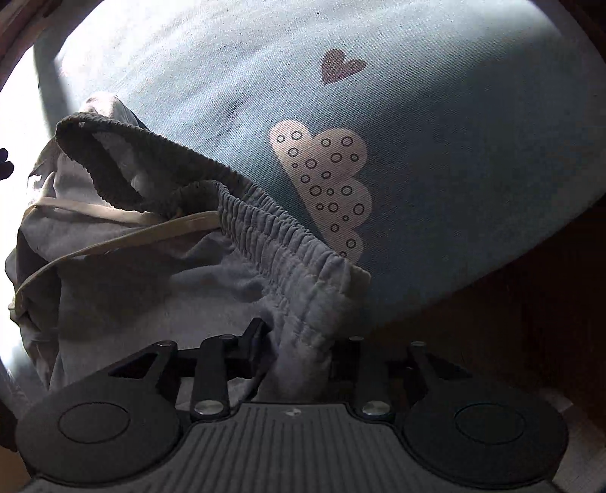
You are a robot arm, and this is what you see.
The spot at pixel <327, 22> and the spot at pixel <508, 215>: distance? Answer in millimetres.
About 223 millimetres.
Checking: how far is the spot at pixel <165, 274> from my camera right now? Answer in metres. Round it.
About 0.16 metres.
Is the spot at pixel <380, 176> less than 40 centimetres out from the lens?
Yes.
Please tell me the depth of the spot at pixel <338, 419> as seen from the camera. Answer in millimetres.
About 53 millimetres.
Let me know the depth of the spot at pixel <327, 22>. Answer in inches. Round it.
About 7 inches.
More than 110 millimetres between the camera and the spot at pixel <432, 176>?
Yes.
